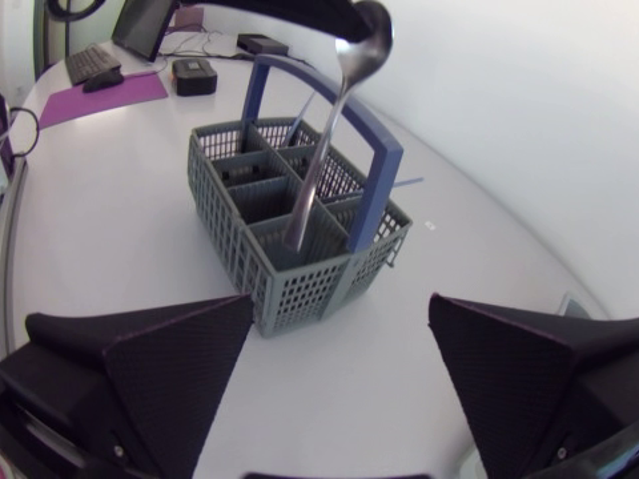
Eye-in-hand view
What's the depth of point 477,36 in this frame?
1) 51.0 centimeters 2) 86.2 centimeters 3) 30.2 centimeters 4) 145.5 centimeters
1
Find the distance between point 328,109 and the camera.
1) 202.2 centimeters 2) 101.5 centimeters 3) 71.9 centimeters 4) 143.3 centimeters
3
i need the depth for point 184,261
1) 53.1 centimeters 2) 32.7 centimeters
2
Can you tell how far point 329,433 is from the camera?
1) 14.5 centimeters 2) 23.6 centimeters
2
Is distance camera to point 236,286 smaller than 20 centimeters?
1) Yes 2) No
2
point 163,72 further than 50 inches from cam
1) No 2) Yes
1
